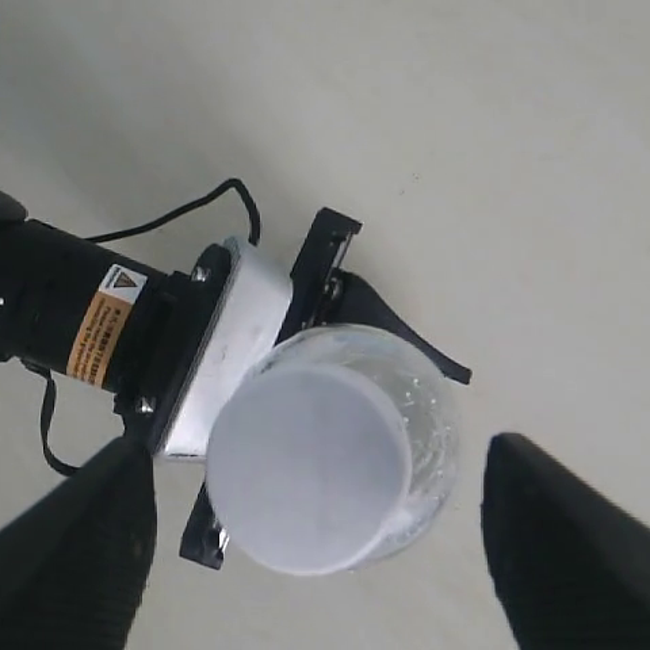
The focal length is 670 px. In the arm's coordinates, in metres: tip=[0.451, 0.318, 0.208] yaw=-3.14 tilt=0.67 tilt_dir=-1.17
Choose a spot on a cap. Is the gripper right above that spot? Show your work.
Cap: at (309, 469)
Going straight down, the gripper lands at: (322, 488)
Offset right in the picture ≈ -0.001 m
Offset up in the picture ≈ 0.003 m
Picture right, in the arm's axes = (cos(yaw), sin(yaw)) = (cos(-3.14), sin(-3.14)) = (-1.000, -0.002)
Picture up, in the arm's axes = (-sin(yaw), cos(yaw)) = (0.002, -1.000)
Move = offset right · picture right + offset up · picture up = -0.001 · (-1.000, -0.002) + 0.003 · (0.002, -1.000) = (0.001, -0.003) m
Goal = tip + move = (0.451, 0.318) + (0.001, -0.003) = (0.452, 0.315) m
Length of the move = √(0.001² + (-0.003)²) = 0.003 m
Lined up (within 0.02 m)? 0.003 < 0.02, so yes
